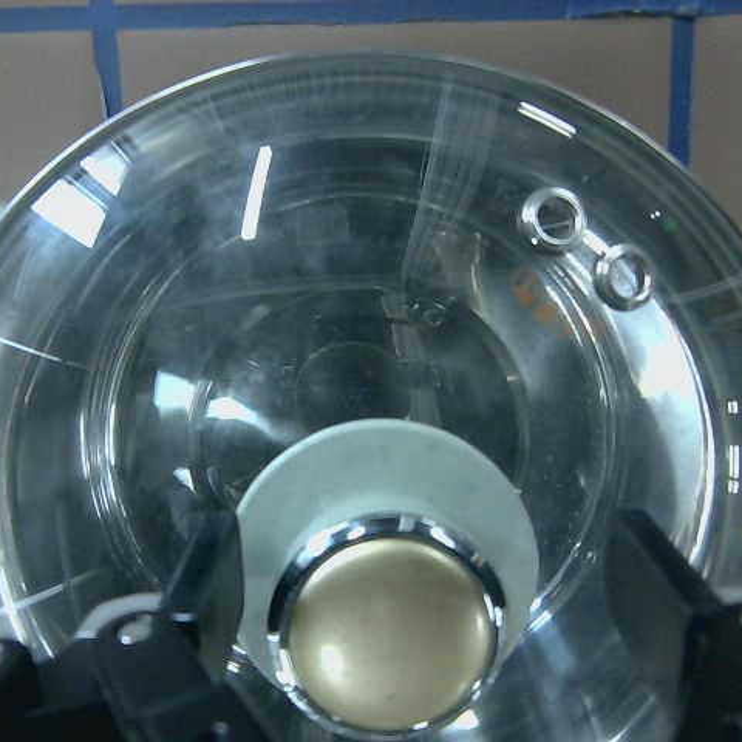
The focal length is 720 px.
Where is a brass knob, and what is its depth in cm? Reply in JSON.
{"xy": [390, 620], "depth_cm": 12.9}
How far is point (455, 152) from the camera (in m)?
0.181
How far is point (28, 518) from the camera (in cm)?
19.1
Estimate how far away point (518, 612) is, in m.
0.149
